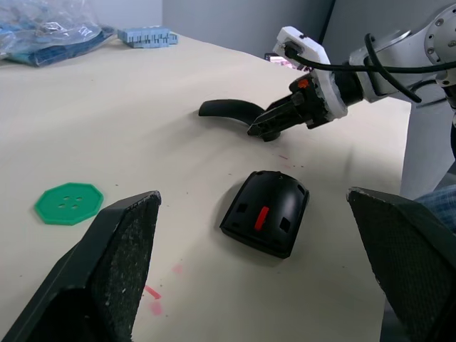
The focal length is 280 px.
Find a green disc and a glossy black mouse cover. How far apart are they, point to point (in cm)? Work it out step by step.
Green disc: at (68, 203), depth ≈ 22.2 cm
Glossy black mouse cover: at (263, 217), depth ≈ 22.4 cm
Gap in the image plane ≈ 15.6 cm
Depth gap = 22.4 - 22.2 = 0.2 cm
Distance = sqrt(gap in the image plane^2 + depth gap^2) = sqrt(15.6^2 + 0.2^2) = 15.6 cm
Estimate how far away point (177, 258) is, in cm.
20.1
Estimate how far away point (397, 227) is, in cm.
7.4
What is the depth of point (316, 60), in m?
0.295
